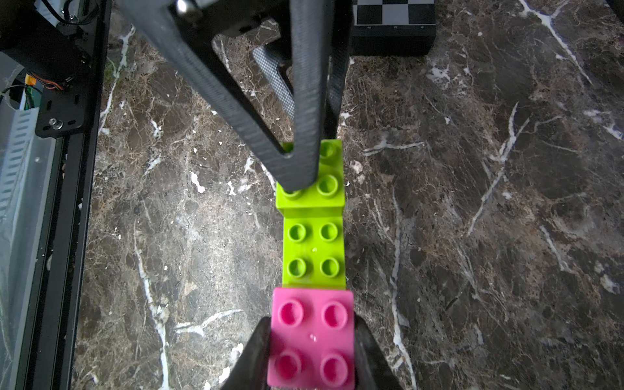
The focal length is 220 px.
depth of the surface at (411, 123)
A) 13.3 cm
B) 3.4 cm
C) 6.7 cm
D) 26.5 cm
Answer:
D)
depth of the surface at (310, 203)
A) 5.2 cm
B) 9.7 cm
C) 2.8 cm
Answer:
B)
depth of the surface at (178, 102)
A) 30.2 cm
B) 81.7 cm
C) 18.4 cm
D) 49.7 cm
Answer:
A)
